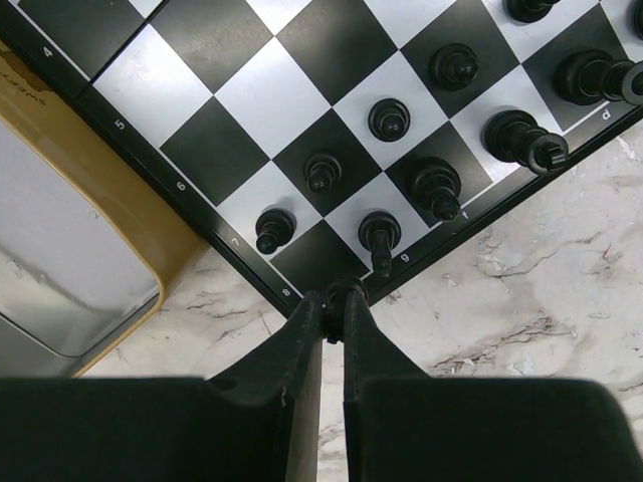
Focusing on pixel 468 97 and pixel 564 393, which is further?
pixel 468 97

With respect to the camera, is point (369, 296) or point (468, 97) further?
point (369, 296)

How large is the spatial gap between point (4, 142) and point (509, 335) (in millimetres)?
250

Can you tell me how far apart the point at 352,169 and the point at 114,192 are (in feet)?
0.289

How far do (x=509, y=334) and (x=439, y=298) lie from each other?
4.4cm

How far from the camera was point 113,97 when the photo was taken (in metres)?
0.171

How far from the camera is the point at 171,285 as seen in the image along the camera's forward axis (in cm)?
16.9

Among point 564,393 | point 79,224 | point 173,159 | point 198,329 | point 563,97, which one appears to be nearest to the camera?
point 564,393

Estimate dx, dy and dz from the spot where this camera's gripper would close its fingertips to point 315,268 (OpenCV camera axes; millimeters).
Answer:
(-7, -8, 43)

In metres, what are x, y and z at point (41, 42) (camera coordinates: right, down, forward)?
(-0.101, -0.072, 0.165)

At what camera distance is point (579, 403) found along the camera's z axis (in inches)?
1.24

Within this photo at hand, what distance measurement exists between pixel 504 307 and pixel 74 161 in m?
0.194

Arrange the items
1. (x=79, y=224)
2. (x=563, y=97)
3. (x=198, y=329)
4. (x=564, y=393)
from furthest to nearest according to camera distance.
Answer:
(x=198, y=329) > (x=79, y=224) > (x=563, y=97) > (x=564, y=393)

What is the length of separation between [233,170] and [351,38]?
0.067m

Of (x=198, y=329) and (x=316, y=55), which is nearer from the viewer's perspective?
(x=316, y=55)

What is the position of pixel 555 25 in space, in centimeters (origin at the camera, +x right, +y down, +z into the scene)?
(8.2, -7.6, 14.6)

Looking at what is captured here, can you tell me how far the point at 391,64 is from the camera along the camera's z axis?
157mm

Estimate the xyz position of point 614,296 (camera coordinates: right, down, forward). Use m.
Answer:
(0.145, 0.028, 0.203)

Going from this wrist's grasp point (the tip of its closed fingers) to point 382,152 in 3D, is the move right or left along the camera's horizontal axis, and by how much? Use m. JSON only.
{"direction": "right", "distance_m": 0.019}

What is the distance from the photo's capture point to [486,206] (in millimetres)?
174

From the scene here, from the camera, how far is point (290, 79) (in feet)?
0.531

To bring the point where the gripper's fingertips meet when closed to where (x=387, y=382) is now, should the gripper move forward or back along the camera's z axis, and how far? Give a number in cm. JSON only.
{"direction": "back", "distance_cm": 11.5}

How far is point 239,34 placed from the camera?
0.517 ft

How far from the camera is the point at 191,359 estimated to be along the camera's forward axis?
238mm

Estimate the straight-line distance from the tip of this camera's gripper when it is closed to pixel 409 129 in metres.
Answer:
0.070

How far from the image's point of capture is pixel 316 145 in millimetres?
170

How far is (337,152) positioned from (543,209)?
9.8 centimetres
